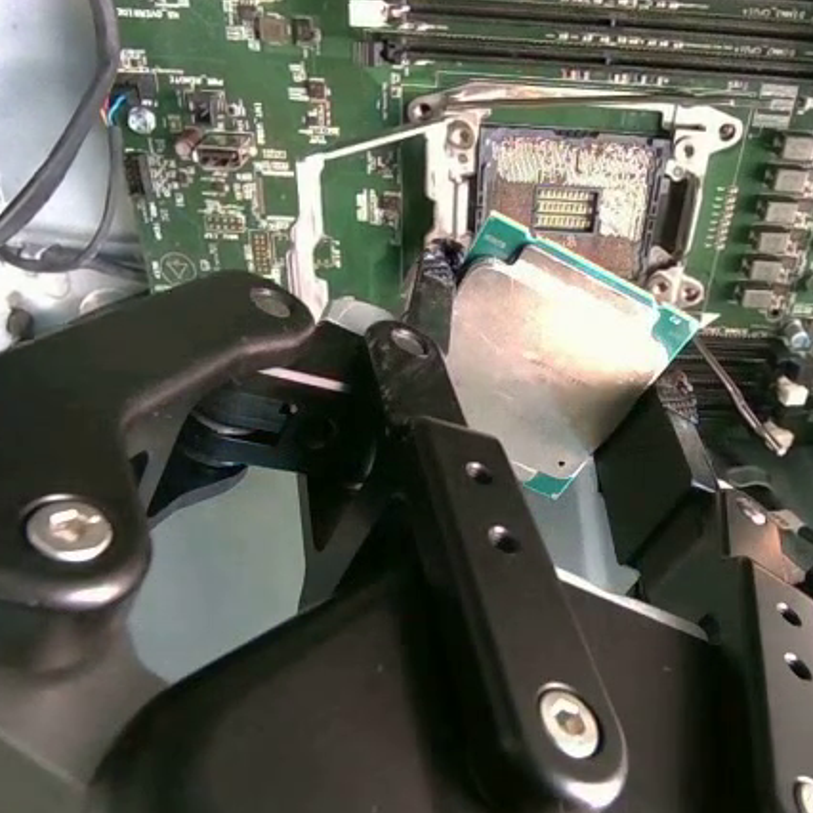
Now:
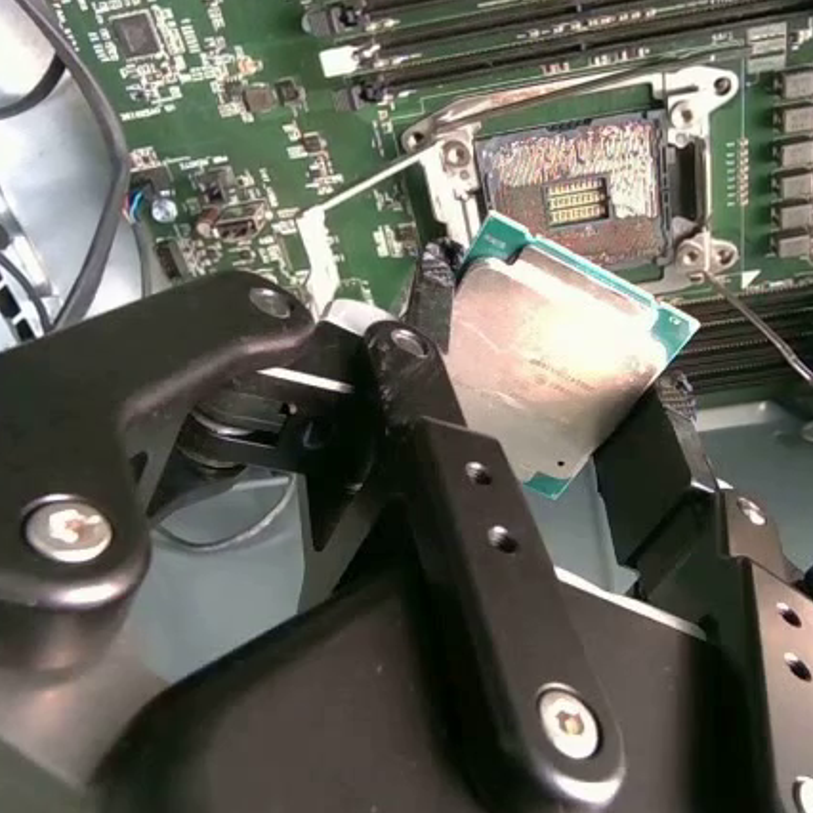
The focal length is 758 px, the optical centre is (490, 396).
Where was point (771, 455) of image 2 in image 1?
hidden
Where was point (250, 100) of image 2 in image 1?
[262, 28]
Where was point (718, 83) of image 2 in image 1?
[724, 128]
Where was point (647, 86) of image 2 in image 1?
[658, 115]
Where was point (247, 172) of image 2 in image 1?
[240, 102]
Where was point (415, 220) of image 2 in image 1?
[402, 191]
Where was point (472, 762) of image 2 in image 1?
on the gripper
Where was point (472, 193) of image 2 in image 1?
[466, 178]
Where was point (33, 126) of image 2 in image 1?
out of view
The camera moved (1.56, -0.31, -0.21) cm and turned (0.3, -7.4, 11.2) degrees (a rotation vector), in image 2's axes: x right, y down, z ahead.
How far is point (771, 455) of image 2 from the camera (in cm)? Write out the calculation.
In image 1: hidden, so can't triangulate
Depth ≈ 27.3 cm
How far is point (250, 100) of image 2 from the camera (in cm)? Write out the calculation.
In image 1: (262, 28)
Lens distortion: small
Corrected for the turn = (262, 28) rotated by (-0.3, 7.4, -11.2) degrees = (302, 86)
Shift in x = 302 - 250 = 52 px
Pixels from centre = 302 - 490 = -188 px
Depth = (focal length × move right - pixels from centre × move ahead) / shift = (758 × 1.56 - (-188) × (-0.21)) / 52 = (1182.48 - 39.48) / 52 = 1143 / 52 = 22.0 cm
